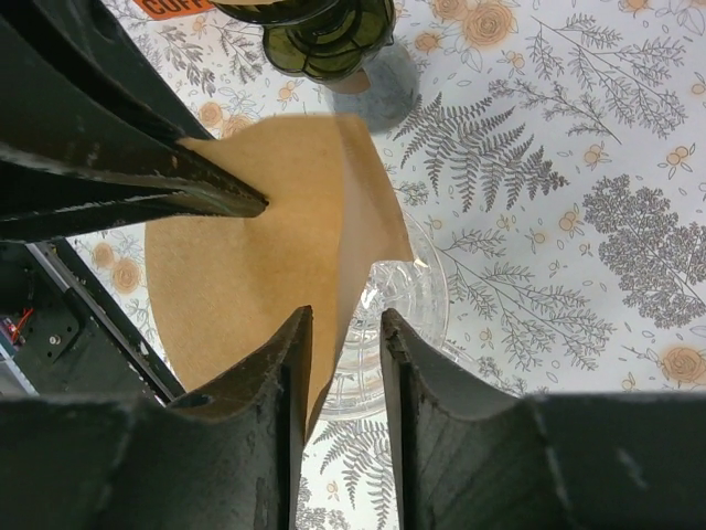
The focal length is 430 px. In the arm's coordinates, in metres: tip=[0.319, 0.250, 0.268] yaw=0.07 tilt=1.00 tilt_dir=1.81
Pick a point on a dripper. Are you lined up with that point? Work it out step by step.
Dripper: pixel (410, 297)
Going straight down, the gripper lands at: (417, 311)
Error right in the picture ≈ -0.006 m
Error up in the picture ≈ 0.012 m
Picture right, in the arm's axes = (cos(yaw), sin(yaw)) = (cos(0.07), sin(0.07)) = (0.998, 0.070)
Picture up, in the arm's axes = (-sin(yaw), cos(yaw)) = (-0.070, 0.998)
Move = error right · picture right + error up · picture up = -0.006 · (0.998, 0.070) + 0.012 · (-0.070, 0.998) = (-0.007, 0.012) m
New position = tip + move = (0.319, 0.250) + (-0.007, 0.012) = (0.312, 0.262) m
Length of the move = √((-0.007)² + 0.012²) = 0.014 m
Lined up (within 0.02 m)? 0.014 < 0.02, so yes
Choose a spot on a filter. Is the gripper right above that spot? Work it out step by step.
Filter: pixel (253, 255)
Going straight down, the gripper lands at: (417, 311)
Error right in the picture ≈ -0.039 m
Error up in the picture ≈ 0.024 m
Picture right, in the arm's axes = (cos(yaw), sin(yaw)) = (cos(0.07), sin(0.07)) = (0.998, 0.070)
Picture up, in the arm's axes = (-sin(yaw), cos(yaw)) = (-0.070, 0.998)
Move = error right · picture right + error up · picture up = -0.039 · (0.998, 0.070) + 0.024 · (-0.070, 0.998) = (-0.041, 0.021) m
New position = tip + move = (0.319, 0.250) + (-0.041, 0.021) = (0.278, 0.271) m
Length of the move = √((-0.041)² + 0.021²) = 0.046 m
Lined up (within 0.02 m)? 0.046 ≥ 0.02, so no
